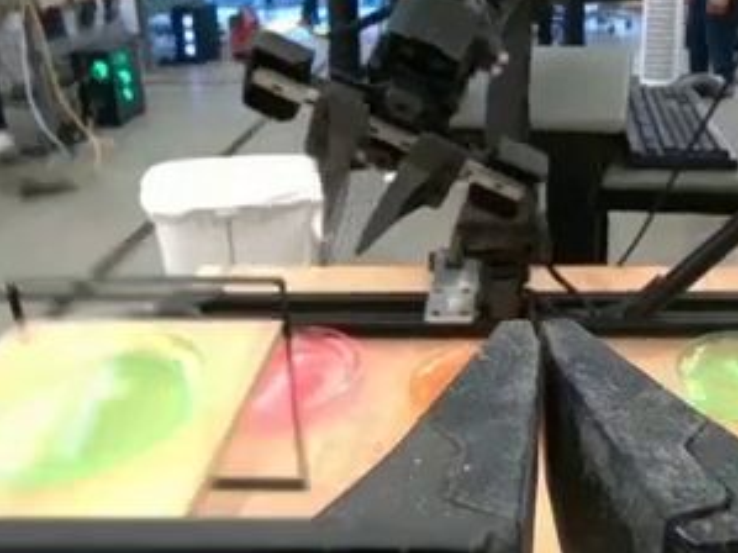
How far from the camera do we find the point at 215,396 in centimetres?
51.5

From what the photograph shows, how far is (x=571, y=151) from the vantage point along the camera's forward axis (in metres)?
1.070

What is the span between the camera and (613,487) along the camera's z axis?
0.073m

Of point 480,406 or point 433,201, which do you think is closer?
point 480,406

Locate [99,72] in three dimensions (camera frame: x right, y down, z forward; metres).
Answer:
(-1.523, -1.174, 4.741)

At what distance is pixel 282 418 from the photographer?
74.3cm

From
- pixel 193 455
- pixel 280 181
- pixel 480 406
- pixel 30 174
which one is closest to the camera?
pixel 480 406

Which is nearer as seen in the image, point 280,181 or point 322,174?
point 322,174

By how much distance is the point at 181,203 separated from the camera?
2.102 meters

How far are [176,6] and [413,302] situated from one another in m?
5.018

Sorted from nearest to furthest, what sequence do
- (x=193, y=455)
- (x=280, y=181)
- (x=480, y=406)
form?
(x=480, y=406)
(x=193, y=455)
(x=280, y=181)

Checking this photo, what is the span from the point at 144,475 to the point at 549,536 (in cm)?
29.1

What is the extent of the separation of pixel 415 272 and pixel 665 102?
622 mm

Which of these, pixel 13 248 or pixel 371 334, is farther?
pixel 13 248

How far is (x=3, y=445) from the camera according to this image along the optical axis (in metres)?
0.486

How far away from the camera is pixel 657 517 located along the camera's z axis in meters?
0.060

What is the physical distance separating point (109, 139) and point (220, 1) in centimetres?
124.8

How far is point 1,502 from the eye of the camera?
1.446 feet

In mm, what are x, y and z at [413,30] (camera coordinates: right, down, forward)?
(24, -130, 418)

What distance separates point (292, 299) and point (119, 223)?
288.5 centimetres

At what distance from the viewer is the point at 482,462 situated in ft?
0.219

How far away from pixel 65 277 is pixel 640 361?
9.021 feet

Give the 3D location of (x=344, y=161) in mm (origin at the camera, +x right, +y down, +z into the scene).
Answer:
(-13, -65, 455)
